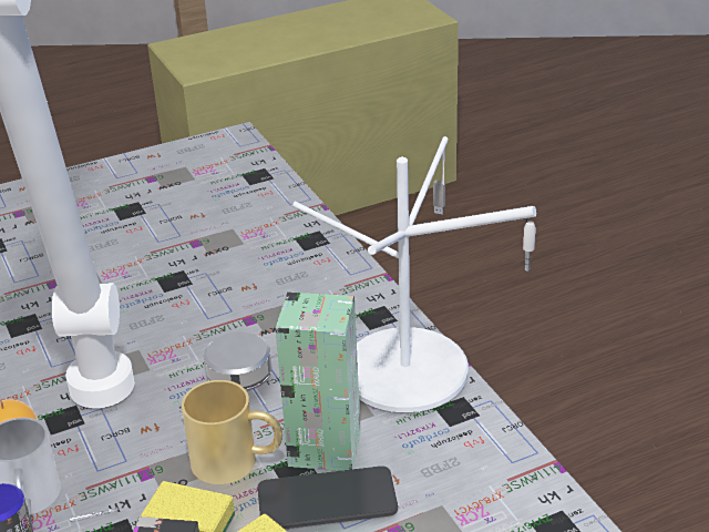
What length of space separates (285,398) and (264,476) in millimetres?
111

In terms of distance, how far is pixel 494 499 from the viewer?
1.34 metres

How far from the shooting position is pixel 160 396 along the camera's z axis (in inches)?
59.31

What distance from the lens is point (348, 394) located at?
131.5 centimetres

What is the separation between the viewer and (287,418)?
1.35 meters

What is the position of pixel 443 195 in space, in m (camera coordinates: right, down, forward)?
(0.117, -0.092, 1.557)

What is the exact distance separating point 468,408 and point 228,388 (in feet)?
0.98

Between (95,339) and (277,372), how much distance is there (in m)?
0.24

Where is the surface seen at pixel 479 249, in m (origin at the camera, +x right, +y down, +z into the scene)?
(0.308, -0.040, 2.945)

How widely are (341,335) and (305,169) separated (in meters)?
1.74

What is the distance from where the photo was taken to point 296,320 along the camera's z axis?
50.64 inches

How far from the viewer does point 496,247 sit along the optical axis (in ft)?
9.68

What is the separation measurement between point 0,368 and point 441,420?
58.2 cm

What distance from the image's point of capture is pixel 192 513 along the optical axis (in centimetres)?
129.8

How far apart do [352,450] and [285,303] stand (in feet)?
0.65

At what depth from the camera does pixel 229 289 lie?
66.56 inches

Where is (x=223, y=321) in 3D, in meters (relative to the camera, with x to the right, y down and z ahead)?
(-0.179, 0.076, 1.629)

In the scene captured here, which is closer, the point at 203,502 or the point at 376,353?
the point at 203,502

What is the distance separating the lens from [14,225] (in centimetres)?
185.2
